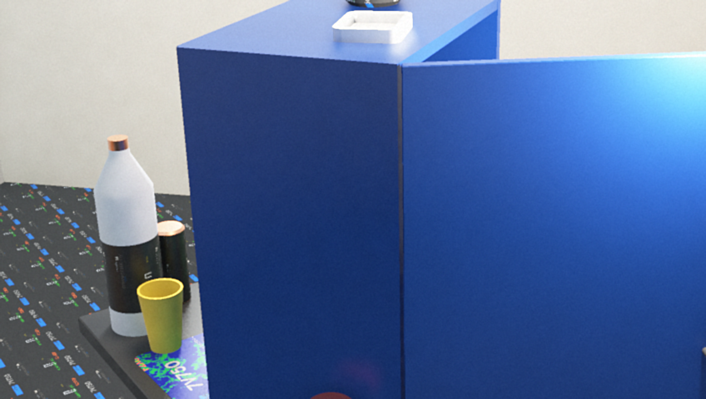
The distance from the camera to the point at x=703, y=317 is 1.07 meters.
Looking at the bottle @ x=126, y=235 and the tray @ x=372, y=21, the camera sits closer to the tray.
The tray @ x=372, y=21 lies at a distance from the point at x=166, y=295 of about 0.61 meters.
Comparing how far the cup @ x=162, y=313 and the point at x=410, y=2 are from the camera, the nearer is the point at x=410, y=2.
